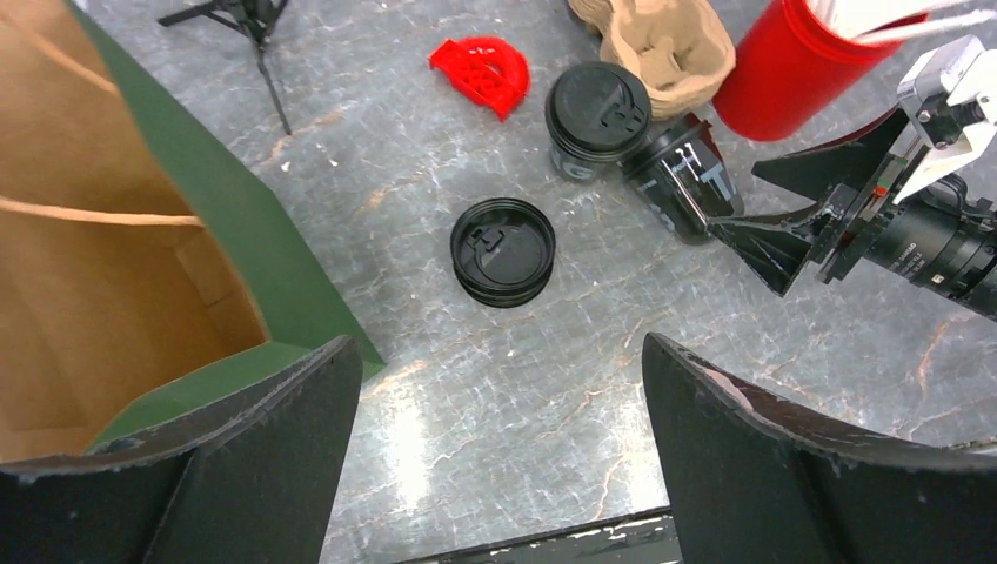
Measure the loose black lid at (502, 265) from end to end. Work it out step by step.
Physical size ≈ 10.1 cm
Edges: (502, 197), (502, 308)
Size in the image = 308 − 197 = 111 px
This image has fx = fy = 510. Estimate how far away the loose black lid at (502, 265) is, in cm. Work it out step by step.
Distance = focal length × physical size / size in the image = 510 × 10.1 / 111 = 46.4 cm
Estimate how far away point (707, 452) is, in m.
0.101
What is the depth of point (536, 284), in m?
0.443
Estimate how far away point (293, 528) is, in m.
0.101
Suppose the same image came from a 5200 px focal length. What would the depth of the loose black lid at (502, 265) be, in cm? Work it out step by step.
Distance = focal length × physical size / size in the image = 5200 × 10.1 / 111 = 473.2 cm
